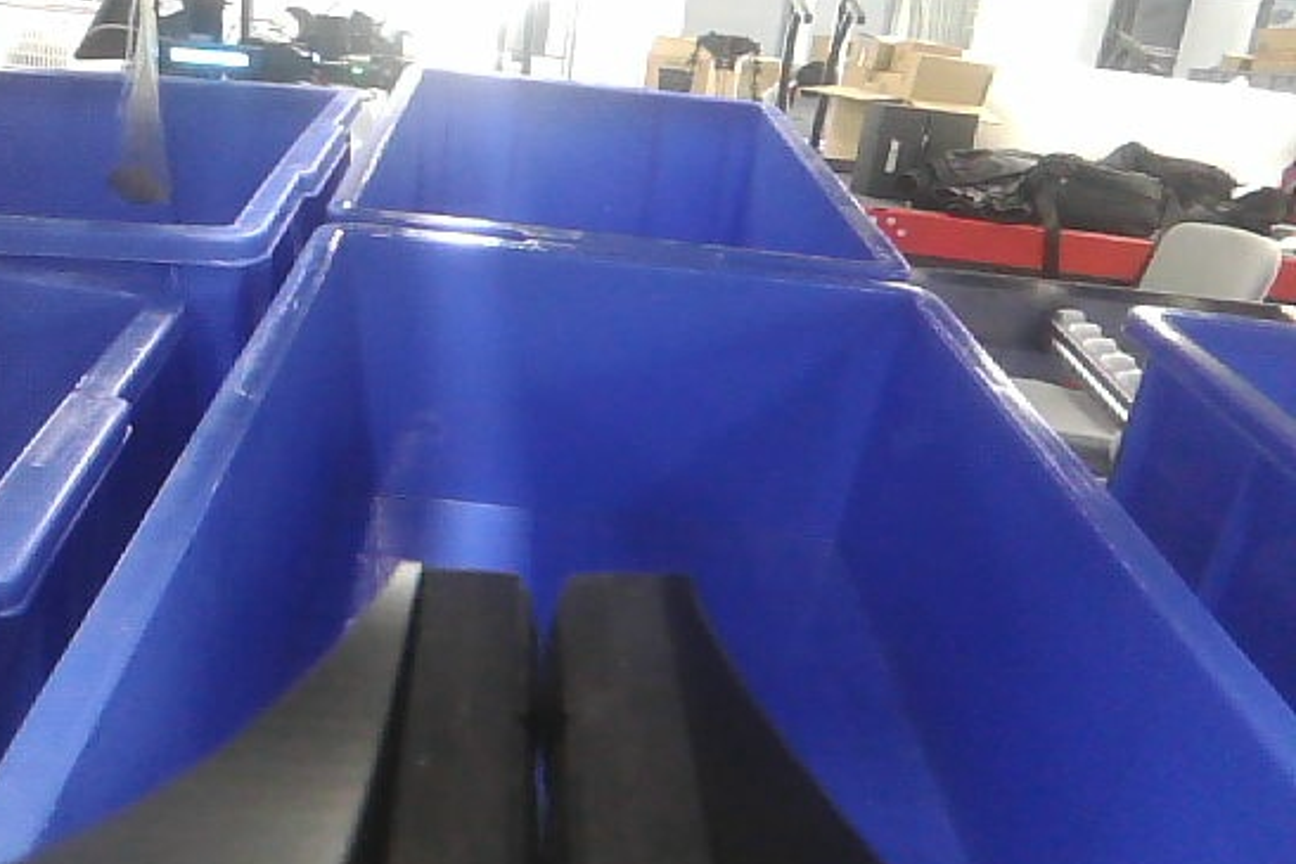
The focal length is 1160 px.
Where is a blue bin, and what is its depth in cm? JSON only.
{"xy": [472, 152], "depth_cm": 109.7}
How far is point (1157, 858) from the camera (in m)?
0.379
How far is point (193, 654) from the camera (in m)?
0.373
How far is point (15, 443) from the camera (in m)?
0.560
